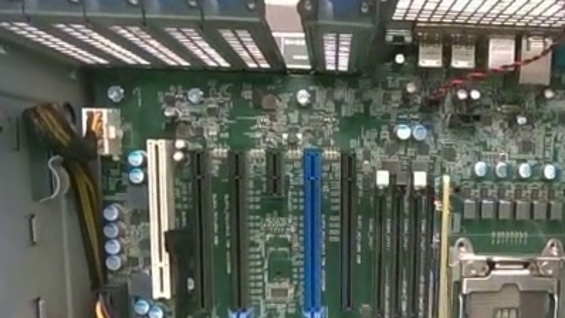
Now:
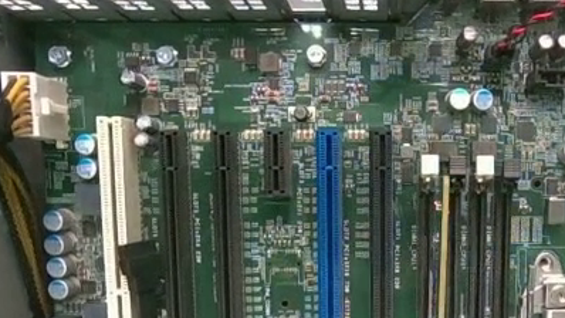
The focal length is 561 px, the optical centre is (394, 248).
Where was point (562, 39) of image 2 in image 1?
[473, 93]
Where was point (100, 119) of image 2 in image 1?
[149, 142]
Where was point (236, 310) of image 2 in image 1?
[244, 278]
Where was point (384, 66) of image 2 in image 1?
[350, 106]
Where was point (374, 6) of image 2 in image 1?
[345, 67]
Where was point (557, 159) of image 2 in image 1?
[470, 174]
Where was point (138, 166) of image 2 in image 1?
[173, 174]
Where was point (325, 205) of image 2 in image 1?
[310, 204]
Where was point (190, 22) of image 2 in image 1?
[212, 71]
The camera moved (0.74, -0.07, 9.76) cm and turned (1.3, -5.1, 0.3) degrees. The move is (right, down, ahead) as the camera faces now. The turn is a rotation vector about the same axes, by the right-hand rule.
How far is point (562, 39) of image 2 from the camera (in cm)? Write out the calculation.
In image 1: (473, 93)
Lens distortion: small
Without the rotation = (473, 93) rotated by (-1.3, 5.1, -0.3) degrees = (523, 104)
Parallax in y = 104 − 39 = 65 px
Pixels from centre = 104 − 248 = -144 px
Depth = (focal length × move down − pixels from centre × move ahead) ÷ parallax = (561 × (-0.07) − (-144) × 9.76) ÷ 65 = (-39.27 − (-1405.44)) ÷ 65 = 1366.17 ÷ 65 = 21.0 cm
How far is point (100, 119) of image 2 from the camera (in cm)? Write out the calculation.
In image 1: (149, 142)
Lens distortion: small
Without the rotation = (149, 142) rotated by (-1.3, 5.1, -0.3) degrees = (207, 160)
Parallax in x = 207 − 100 = 107 px
Pixels from centre = 207 − 394 = -187 px
Depth = (focal length × move right − pixels from centre × move ahead) ÷ parallax = (561 × 0.74 − (-187) × 9.76) ÷ 107 = (415.14 − (-1825.12)) ÷ 107 = 2240.26 ÷ 107 = 20.9 cm
